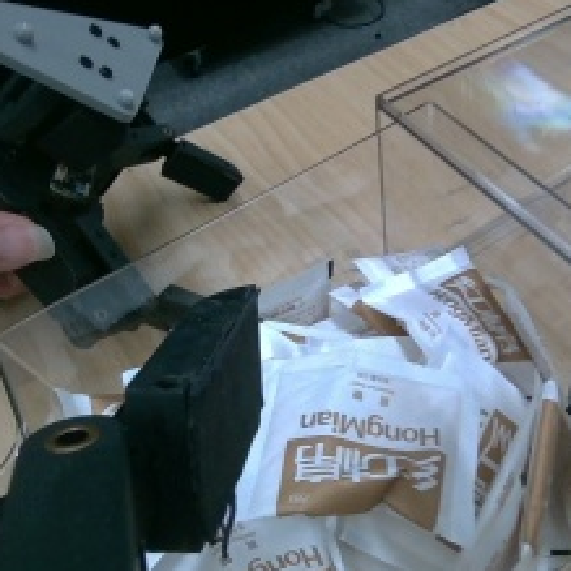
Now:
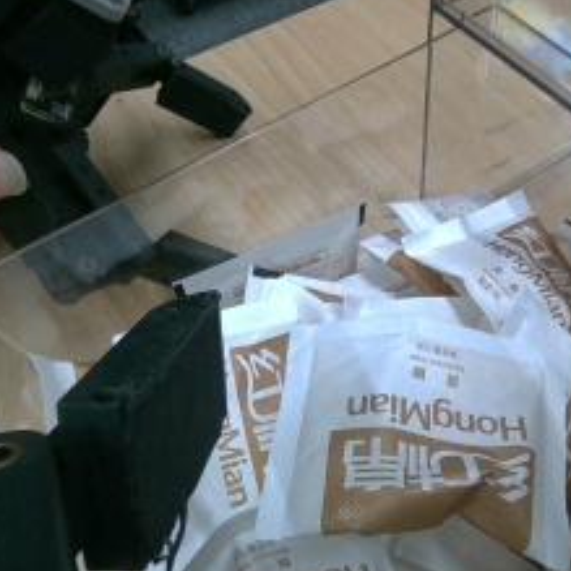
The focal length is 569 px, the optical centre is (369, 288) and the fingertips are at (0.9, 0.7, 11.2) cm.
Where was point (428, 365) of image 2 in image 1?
[365, 389]
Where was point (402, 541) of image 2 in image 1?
[346, 529]
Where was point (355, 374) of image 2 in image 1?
[309, 396]
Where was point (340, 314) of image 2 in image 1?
[304, 351]
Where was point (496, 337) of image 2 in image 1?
[424, 368]
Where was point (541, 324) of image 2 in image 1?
[463, 357]
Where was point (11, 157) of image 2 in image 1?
[43, 229]
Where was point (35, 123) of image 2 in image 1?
[61, 200]
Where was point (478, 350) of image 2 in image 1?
[408, 378]
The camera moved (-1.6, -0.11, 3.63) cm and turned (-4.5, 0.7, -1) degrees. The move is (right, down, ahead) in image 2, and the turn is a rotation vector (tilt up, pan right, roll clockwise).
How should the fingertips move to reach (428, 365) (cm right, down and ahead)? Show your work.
Match in image 1: (365, 389)
Lens distortion: small
Without the rotation = (365, 389) rotated by (4.5, -0.7, 1) degrees = (357, 343)
Disparity in x = 357 - 428 = -71 px
Pixels from centre = 357 - 369 = -12 px
Depth = (focal length * move right - pixels from centre * move ahead) / disparity = (569 * (-1.6) - (-12) * 3.63) / (-71) = (-910.4 - (-43.56)) / (-71) = -866.84 / (-71) = 12.2 cm
Right of the camera = (x - centre x) * depth / focal length = (428 - 369) * 12.2 / 569 = 1.3 cm
Down from the camera = (y - centre y) * depth / focal length = (365 - 288) * 12.2 / 569 = 1.7 cm
Offset = (right, down, depth) - fingertips = (1.3, 1.7, 12.2) - (0.9, 0.7, 11.2) = (0.4, 1.0, 1.0) cm
Is that point where the fingertips would close? maybe
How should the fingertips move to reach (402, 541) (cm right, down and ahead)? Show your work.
Match in image 1: (346, 529)
Lens distortion: small
Without the rotation = (346, 529) rotated by (4.5, -0.7, 1) degrees = (336, 478)
Disparity in x = 336 - 402 = -66 px
Pixels from centre = 336 - 369 = -33 px
Depth = (focal length * move right - pixels from centre * move ahead) / disparity = (569 * (-1.6) - (-33) * 3.63) / (-66) = (-910.4 - (-119.79)) / (-66) = -790.61 / (-66) = 12.0 cm
Right of the camera = (x - centre x) * depth / focal length = (402 - 369) * 12.0 / 569 = 0.7 cm
Down from the camera = (y - centre y) * depth / focal length = (541 - 288) * 12.0 / 569 = 5.3 cm
Offset = (right, down, depth) - fingertips = (0.7, 5.3, 12.0) - (0.9, 0.7, 11.2) = (-0.2, 4.6, 0.8) cm
Is that point where the fingertips would close? no
